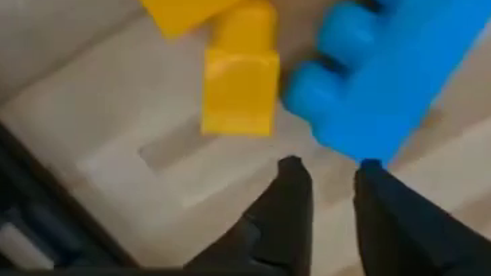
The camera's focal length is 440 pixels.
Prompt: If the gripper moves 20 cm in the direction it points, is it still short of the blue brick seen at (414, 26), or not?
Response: No.

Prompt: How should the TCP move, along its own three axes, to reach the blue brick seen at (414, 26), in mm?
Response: 40 mm right, 23 mm up, 86 mm forward.

